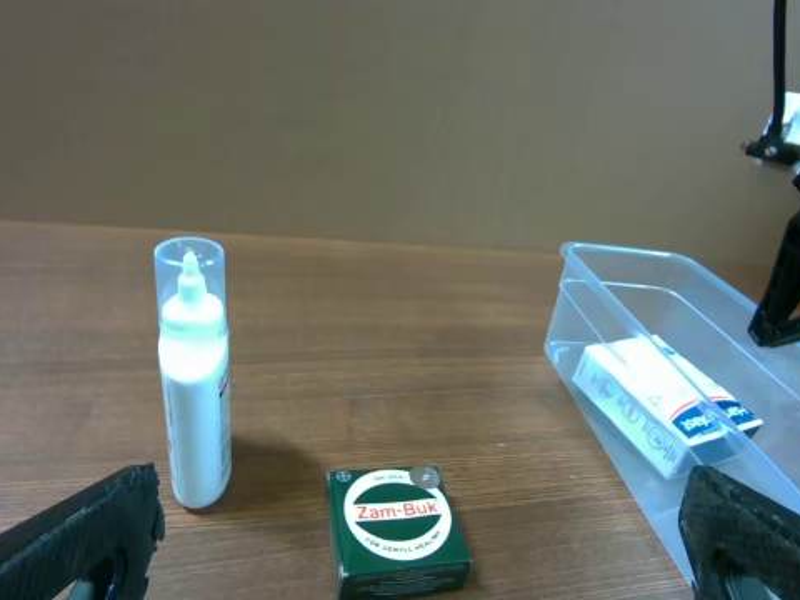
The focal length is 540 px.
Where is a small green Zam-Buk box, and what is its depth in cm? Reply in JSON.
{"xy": [402, 557], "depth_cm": 25.6}
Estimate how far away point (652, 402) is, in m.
0.329
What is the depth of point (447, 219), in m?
0.639
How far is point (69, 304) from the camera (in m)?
0.423
